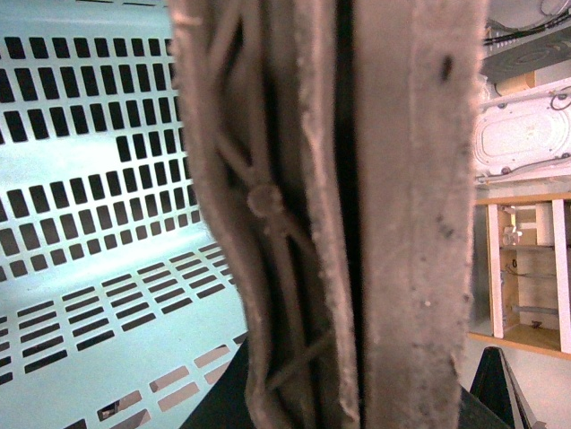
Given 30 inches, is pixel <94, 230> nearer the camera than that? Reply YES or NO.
YES

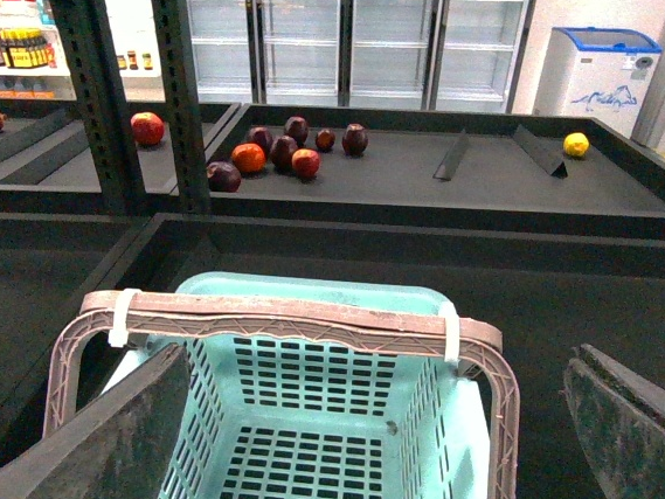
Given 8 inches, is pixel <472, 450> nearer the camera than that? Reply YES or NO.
NO

